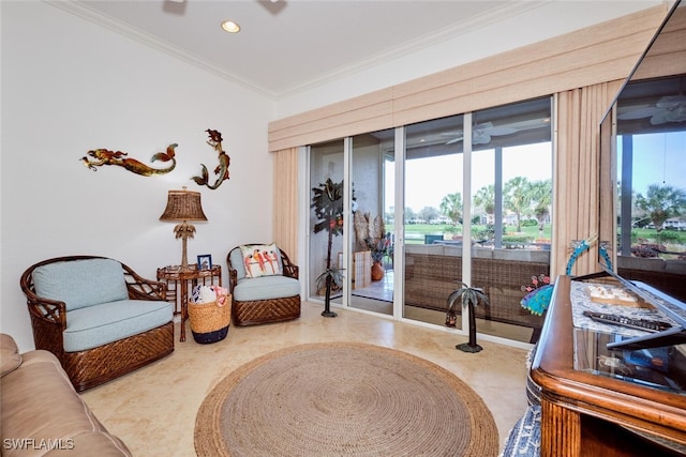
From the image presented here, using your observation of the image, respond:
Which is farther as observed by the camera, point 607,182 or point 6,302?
point 6,302

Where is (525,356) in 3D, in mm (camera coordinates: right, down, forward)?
(1510, 1063, 2375)

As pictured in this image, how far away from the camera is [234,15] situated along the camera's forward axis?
8.46 ft

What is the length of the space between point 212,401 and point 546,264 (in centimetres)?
277

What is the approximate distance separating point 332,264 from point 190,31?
3033 mm

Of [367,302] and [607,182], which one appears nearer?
[607,182]

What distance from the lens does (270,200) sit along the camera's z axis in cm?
429

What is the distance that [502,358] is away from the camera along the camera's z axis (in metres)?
2.37

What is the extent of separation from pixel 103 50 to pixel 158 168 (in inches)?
43.6

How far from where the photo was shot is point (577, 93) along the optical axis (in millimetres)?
2238

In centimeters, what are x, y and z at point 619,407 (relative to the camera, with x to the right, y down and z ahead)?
(57, 37, 59)

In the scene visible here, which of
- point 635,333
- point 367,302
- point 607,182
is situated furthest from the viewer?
point 367,302

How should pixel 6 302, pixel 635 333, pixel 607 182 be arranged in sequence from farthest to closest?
1. pixel 6 302
2. pixel 607 182
3. pixel 635 333

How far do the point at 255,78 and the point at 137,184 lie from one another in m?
1.96

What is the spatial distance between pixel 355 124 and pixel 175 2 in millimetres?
1963

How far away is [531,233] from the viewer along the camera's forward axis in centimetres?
256

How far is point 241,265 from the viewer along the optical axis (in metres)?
3.40

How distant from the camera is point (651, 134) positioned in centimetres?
110

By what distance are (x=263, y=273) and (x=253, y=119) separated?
2164 millimetres

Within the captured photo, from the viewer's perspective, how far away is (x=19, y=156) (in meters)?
2.23

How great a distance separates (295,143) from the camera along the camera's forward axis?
155 inches

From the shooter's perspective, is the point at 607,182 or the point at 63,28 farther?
the point at 63,28

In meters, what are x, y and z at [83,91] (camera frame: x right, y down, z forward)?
(-2.29, -1.21, 2.53)
